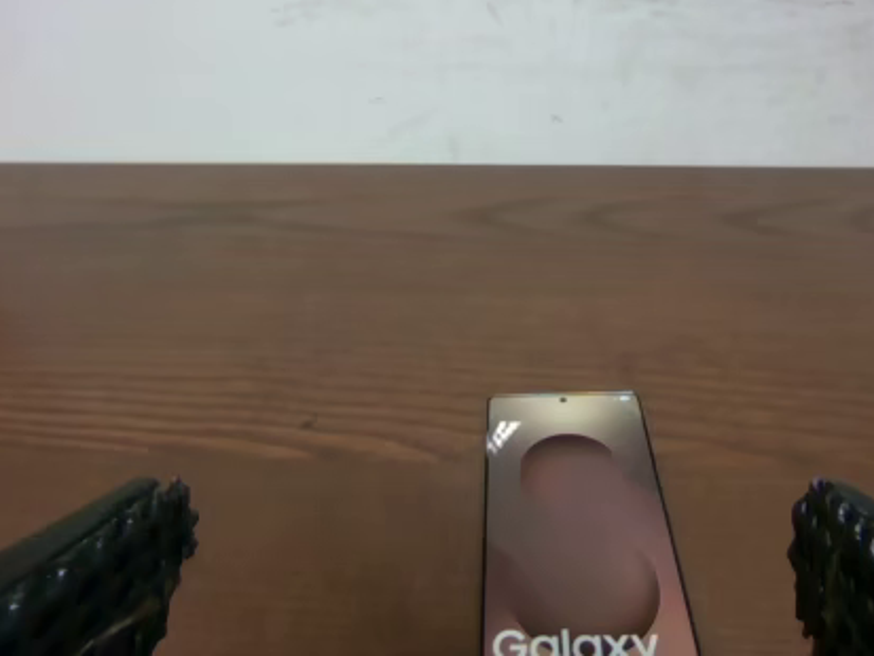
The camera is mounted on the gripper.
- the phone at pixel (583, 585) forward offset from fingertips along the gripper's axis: 0.11 m.
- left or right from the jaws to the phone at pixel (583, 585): Right.
